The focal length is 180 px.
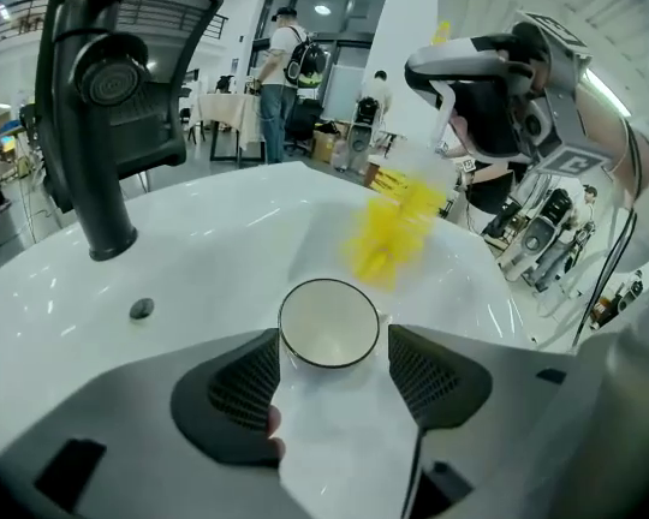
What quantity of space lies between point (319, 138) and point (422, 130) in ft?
5.823

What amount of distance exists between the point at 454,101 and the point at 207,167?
2.179 meters

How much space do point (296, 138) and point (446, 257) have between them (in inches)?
132.74

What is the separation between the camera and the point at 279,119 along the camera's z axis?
1414mm

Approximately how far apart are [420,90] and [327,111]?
165.60 inches

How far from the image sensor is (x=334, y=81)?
2.706 m

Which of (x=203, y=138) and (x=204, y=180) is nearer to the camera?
(x=204, y=180)

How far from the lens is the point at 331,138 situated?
2586mm

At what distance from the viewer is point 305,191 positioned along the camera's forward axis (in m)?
0.262

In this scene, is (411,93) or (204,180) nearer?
(204,180)

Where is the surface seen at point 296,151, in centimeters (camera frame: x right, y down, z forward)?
(-51.4, -188.5, 285.8)

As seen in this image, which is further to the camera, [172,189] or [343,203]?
[343,203]

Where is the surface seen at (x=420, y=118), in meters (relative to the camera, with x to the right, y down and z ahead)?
(1.585, -2.336, 2.273)

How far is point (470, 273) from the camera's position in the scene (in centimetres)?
19.7

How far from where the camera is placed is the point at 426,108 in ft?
7.042

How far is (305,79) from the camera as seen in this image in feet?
3.673

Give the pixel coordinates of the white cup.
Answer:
(328, 324)

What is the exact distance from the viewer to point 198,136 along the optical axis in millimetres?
2410
